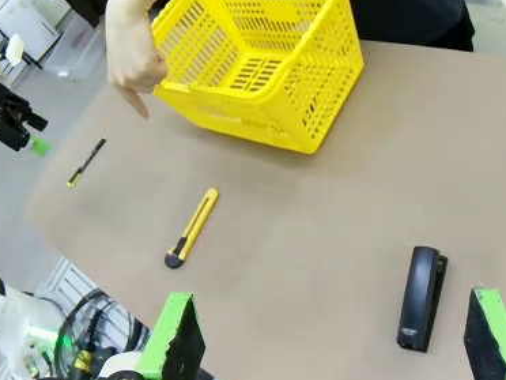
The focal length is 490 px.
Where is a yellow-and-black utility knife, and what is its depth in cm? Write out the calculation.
Position in the image: (191, 226)
Edge pixels: (169, 268), (218, 192)
Span in pixels = √((218 − 169)² + (268 − 192)²) = 90 px
True span ≈ 14.5 cm
Distance from the camera = focal length × true span / span in pixels = 490 × 14.5 / 90 = 78.9 cm
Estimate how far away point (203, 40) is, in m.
0.885
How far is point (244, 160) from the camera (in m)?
0.814
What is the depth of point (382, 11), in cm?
91.1
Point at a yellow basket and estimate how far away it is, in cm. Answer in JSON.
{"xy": [260, 59], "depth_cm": 93.3}
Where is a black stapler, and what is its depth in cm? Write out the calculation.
Position in the image: (419, 298)
Edge pixels: (410, 349), (431, 249)
Span in pixels = √((431 − 410)² + (349 − 249)²) = 102 px
True span ≈ 11.5 cm
Distance from the camera = focal length × true span / span in pixels = 490 × 11.5 / 102 = 55.2 cm
